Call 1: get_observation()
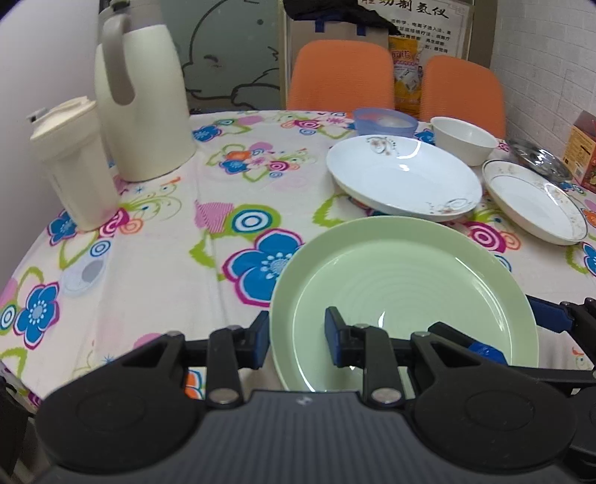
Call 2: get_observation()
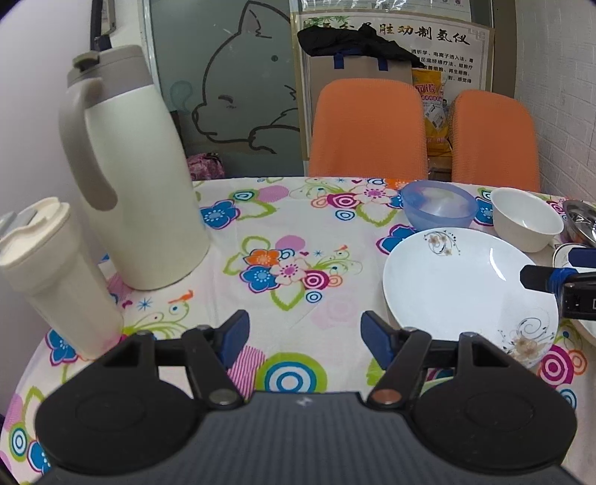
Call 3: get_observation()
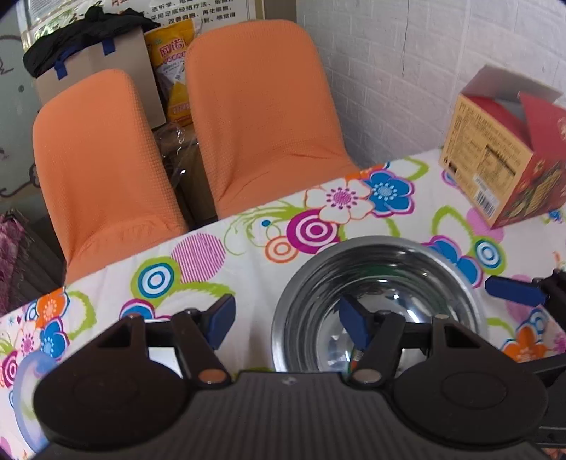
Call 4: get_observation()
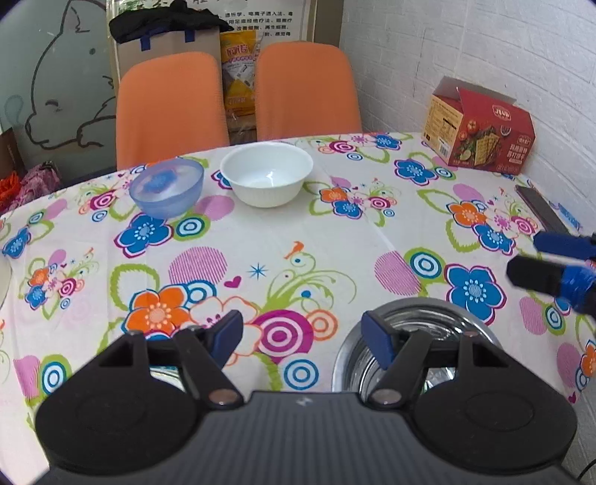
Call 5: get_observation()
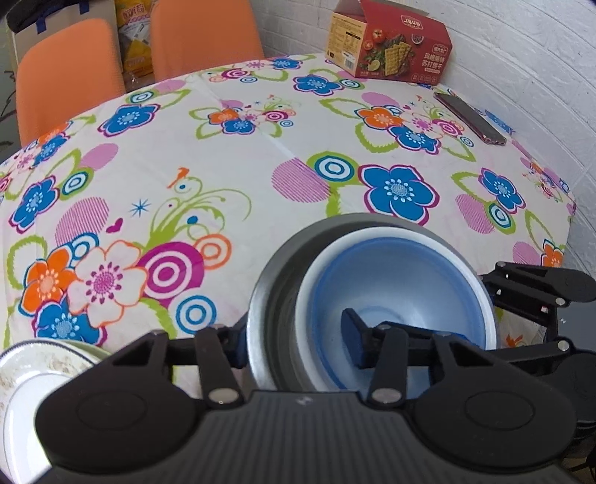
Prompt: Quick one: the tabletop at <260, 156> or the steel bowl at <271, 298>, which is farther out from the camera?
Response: That's the tabletop.

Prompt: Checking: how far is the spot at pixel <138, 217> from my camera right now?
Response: It's about 19.7cm away.

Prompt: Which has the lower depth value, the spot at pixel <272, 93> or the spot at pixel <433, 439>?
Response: The spot at pixel <433, 439>, I think.

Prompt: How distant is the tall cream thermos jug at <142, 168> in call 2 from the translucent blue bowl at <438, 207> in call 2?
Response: About 35.0cm.

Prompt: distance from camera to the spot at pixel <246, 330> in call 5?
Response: That's 11.1cm.

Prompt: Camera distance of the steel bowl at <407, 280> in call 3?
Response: It's about 17.2cm away.

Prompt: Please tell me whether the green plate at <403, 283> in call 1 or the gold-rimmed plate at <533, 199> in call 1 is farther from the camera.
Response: The gold-rimmed plate is farther.

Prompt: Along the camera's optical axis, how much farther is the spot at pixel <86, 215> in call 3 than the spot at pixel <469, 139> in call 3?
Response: 29.8cm.

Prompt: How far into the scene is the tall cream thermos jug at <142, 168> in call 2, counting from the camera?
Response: About 20.9cm from the camera.

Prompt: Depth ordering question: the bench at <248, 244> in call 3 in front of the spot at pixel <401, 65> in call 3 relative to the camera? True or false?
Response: true

